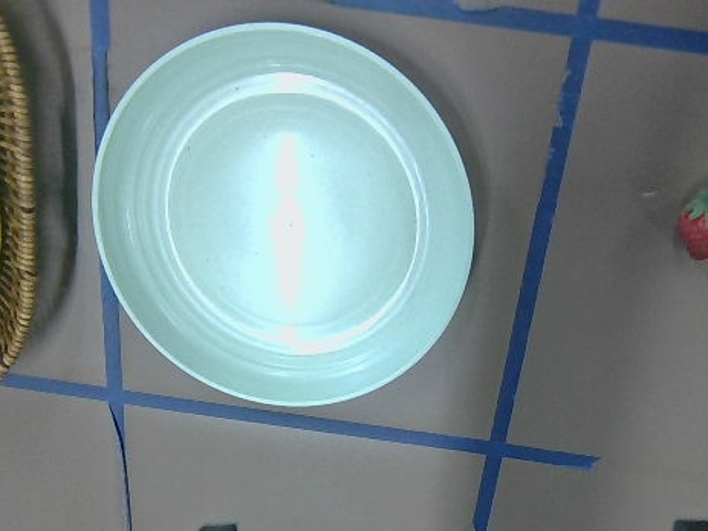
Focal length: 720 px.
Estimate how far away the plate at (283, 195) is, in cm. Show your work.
True span ≈ 19.5 cm
Edges: (94, 214), (473, 214)
Span in the image = 473 − 94 = 379 px
Depth = focal length × true span / span in the image = 720 × 19.5 / 379 = 37.0 cm
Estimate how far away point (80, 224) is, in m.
0.397
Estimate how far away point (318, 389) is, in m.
0.404
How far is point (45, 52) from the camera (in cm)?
36.1
